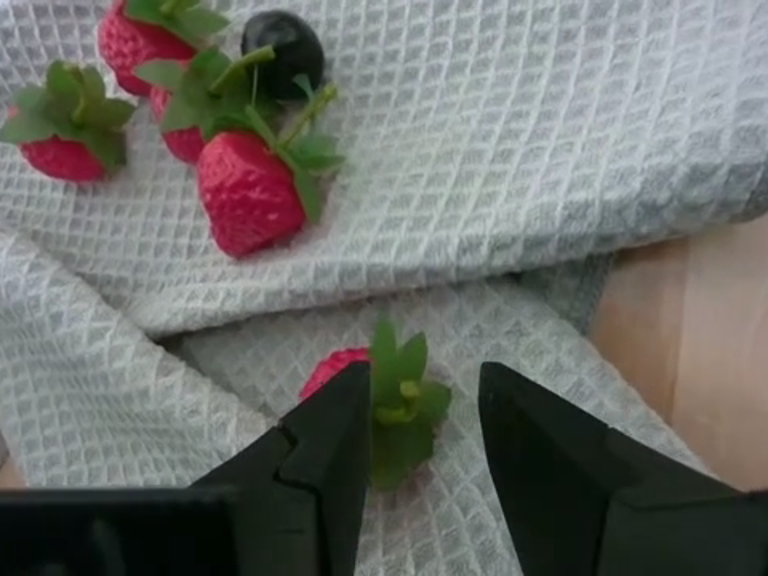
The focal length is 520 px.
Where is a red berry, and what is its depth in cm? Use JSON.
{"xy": [244, 176], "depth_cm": 12.9}
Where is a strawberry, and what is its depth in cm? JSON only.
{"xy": [66, 120], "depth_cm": 16.6}
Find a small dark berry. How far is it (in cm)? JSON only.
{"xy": [276, 29], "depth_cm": 14.7}
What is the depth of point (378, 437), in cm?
12.0
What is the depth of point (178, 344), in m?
0.16
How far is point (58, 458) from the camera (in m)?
0.16
